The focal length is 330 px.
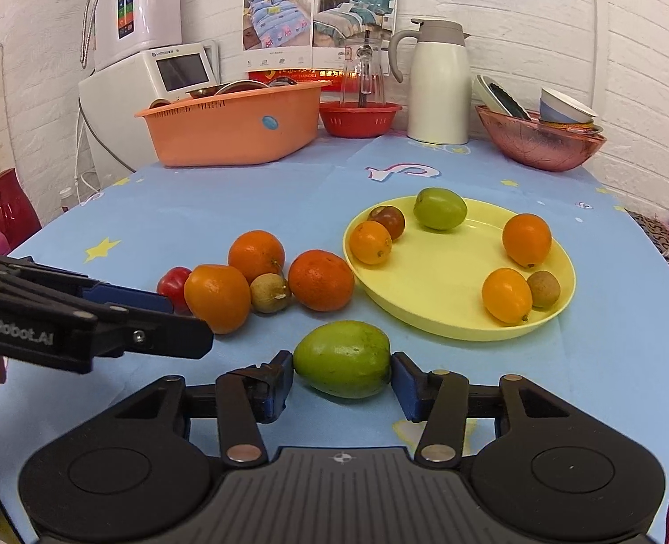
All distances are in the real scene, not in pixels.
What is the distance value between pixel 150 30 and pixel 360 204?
774 mm

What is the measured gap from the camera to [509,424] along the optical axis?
0.199 feet

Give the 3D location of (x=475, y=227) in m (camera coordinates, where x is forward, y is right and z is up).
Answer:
(0.289, 0.131, 0.042)

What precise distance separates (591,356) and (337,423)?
164 millimetres

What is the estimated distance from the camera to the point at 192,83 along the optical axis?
28.21 inches

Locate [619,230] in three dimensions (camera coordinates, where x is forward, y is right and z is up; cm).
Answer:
(29.3, 34.9, 5.2)

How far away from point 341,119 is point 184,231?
407 millimetres

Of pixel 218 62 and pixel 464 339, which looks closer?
pixel 464 339

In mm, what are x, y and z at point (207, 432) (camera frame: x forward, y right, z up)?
(133, -59, -74)

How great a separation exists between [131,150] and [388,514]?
989mm

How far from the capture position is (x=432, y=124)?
22.65 inches

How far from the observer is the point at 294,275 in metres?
0.198

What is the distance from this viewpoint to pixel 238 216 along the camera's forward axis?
33.2 centimetres

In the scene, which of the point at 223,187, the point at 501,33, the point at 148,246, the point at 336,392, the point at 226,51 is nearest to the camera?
the point at 336,392

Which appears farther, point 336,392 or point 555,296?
point 555,296

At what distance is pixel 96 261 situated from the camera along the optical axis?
0.280 m

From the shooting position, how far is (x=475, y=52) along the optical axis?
54.7 centimetres

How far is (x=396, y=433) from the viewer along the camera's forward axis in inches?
5.46

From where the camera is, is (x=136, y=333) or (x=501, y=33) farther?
(x=501, y=33)

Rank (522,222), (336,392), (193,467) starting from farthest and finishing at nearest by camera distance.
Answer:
(522,222)
(336,392)
(193,467)

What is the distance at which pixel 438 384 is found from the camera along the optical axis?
9.2cm

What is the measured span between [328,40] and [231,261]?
26.56 inches

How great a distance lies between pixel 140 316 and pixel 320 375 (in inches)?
2.86
